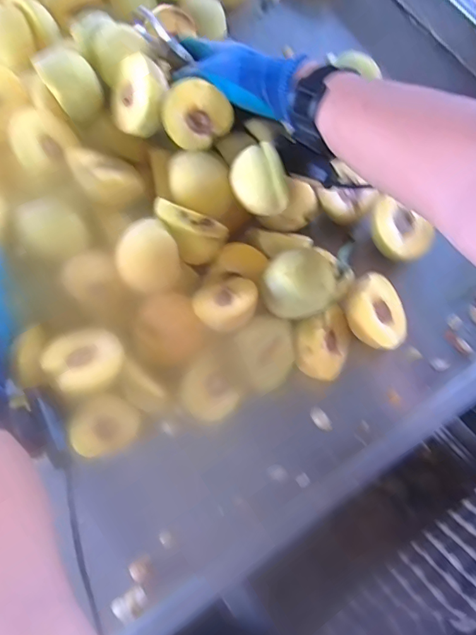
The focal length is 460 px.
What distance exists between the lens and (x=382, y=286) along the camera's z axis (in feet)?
1.468

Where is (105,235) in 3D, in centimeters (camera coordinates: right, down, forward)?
(-12.8, -8.0, 46.1)

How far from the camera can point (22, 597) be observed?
0.856ft

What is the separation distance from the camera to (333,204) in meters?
0.472

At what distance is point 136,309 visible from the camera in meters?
0.433

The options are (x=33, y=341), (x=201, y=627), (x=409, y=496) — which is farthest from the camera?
(x=409, y=496)

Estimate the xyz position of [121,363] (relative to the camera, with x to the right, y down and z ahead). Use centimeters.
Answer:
(-10.5, 4.2, 42.6)

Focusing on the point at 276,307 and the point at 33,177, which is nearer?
the point at 276,307

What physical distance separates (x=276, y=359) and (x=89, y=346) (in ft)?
0.556

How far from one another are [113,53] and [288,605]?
2.078ft

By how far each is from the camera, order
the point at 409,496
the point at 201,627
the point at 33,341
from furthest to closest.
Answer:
1. the point at 409,496
2. the point at 33,341
3. the point at 201,627

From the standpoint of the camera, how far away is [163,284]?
0.429 meters

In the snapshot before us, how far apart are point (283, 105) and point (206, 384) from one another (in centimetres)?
27.0

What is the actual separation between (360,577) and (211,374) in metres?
0.340

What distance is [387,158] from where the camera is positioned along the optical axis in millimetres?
348

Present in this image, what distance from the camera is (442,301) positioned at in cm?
46.7

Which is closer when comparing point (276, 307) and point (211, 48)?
point (276, 307)

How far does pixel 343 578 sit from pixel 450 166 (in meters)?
0.489

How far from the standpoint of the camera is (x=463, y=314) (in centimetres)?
46.4

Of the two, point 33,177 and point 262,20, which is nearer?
point 33,177

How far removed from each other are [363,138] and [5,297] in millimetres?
343

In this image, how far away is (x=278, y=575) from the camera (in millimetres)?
549

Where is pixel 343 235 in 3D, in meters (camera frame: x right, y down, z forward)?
(0.112, -0.086, 0.482)
